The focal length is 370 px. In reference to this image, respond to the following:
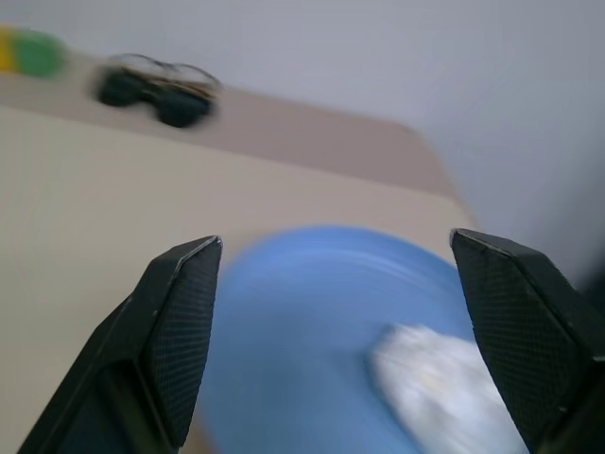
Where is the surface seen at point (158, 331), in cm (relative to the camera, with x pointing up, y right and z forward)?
(-1.7, -2.4, 6.2)

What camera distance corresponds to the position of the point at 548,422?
0.065 meters

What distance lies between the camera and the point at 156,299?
2.60 inches

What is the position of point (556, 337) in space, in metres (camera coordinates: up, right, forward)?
(-0.018, 0.042, 0.062)

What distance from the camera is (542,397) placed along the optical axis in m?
0.066

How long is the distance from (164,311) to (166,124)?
418 mm

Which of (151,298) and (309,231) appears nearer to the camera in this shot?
(151,298)

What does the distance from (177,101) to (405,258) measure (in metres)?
0.322

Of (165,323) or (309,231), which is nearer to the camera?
(165,323)

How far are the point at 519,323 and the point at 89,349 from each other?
0.077m

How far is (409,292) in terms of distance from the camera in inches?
10.46

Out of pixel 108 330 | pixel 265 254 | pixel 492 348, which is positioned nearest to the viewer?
pixel 108 330

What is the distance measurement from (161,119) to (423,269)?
1.118ft

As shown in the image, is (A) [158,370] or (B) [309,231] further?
(B) [309,231]

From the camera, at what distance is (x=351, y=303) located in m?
0.248

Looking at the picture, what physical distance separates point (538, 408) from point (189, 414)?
0.066 meters

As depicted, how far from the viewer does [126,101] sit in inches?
17.42

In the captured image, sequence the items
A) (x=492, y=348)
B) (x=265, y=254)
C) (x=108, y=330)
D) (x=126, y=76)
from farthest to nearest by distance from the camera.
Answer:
(x=126, y=76), (x=265, y=254), (x=492, y=348), (x=108, y=330)

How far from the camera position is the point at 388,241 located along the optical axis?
0.292m

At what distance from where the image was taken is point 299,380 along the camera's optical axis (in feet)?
0.632

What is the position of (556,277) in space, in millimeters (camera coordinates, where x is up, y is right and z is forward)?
(-9, 47, 69)

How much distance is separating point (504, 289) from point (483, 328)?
15 mm

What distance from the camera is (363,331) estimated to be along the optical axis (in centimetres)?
22.9
